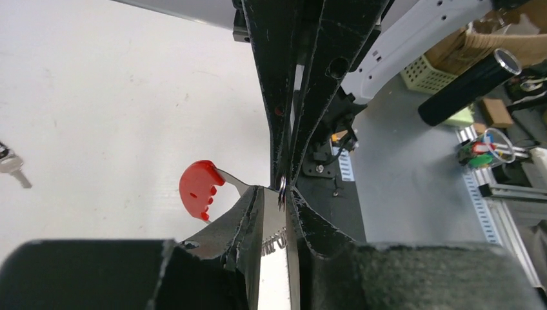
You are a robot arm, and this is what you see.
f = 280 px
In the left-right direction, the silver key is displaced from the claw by 344 millimeters to the left.
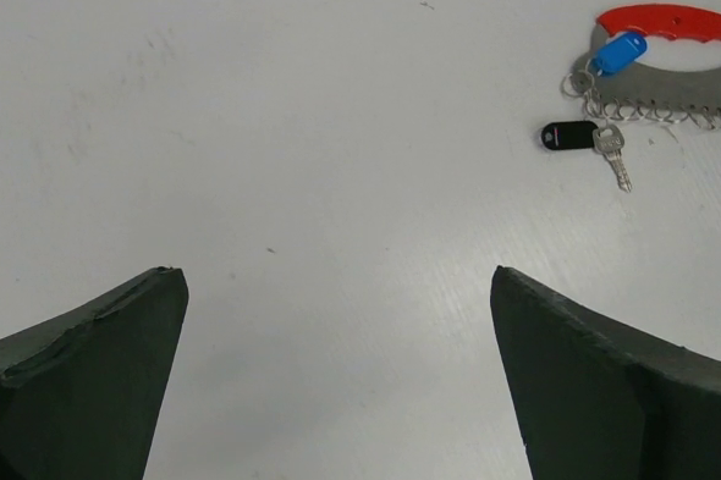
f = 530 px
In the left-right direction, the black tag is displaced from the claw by 168 millimeters to the right.
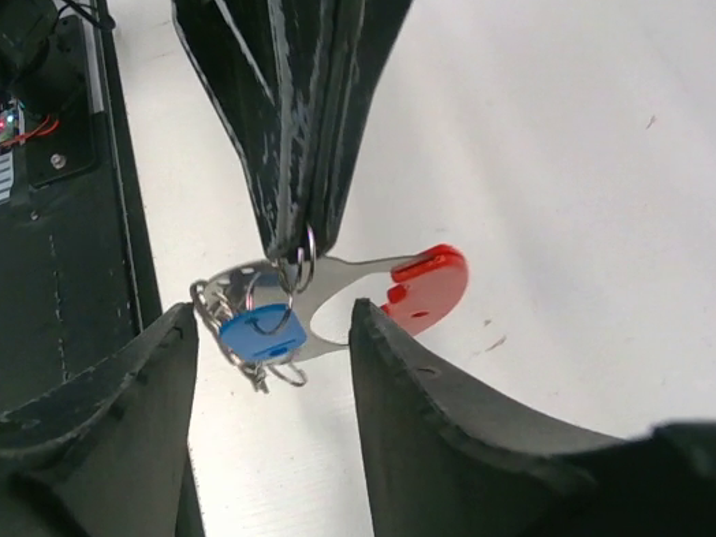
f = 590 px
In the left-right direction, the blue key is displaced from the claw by 8 millimeters to the left.
